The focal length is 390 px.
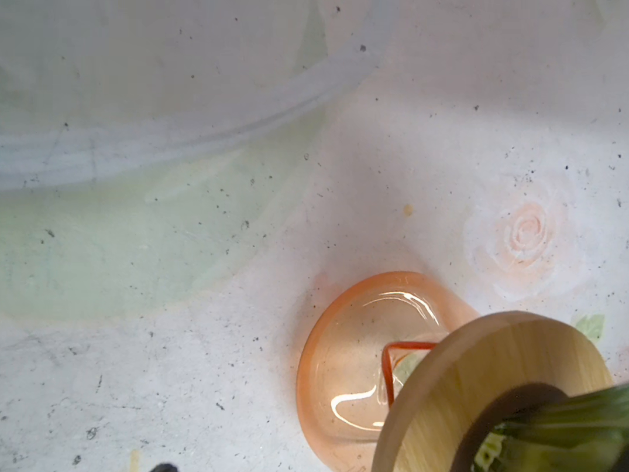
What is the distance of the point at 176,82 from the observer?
182 millimetres

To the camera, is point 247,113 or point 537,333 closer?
point 537,333

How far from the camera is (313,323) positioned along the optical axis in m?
0.20

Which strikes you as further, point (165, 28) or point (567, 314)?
point (567, 314)

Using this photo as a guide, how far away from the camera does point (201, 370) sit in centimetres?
19.0

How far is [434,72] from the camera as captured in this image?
211 mm

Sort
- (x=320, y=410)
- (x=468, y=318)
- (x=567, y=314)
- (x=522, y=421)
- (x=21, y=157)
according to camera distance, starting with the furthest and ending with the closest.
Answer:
(x=567, y=314) → (x=468, y=318) → (x=320, y=410) → (x=21, y=157) → (x=522, y=421)

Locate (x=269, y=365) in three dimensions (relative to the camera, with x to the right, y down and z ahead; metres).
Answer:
(-0.021, 0.060, 0.198)

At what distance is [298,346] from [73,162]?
0.390 feet

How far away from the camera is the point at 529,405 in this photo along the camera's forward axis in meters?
0.12

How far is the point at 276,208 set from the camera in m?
0.19

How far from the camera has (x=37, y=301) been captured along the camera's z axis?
174 millimetres

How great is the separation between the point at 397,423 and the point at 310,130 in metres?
0.13

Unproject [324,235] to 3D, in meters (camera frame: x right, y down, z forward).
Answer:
(0.006, 0.000, 0.201)

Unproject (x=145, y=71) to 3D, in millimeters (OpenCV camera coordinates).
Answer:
(-66, -62, 179)

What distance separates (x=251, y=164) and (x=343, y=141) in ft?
0.15

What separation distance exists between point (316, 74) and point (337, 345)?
0.12 meters

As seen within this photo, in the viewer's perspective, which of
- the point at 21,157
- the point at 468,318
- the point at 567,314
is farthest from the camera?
the point at 567,314

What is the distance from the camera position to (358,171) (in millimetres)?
204

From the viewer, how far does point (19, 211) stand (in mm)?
171

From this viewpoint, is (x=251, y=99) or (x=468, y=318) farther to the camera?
(x=468, y=318)

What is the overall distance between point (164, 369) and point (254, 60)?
0.14 m

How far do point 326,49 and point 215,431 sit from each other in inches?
7.03
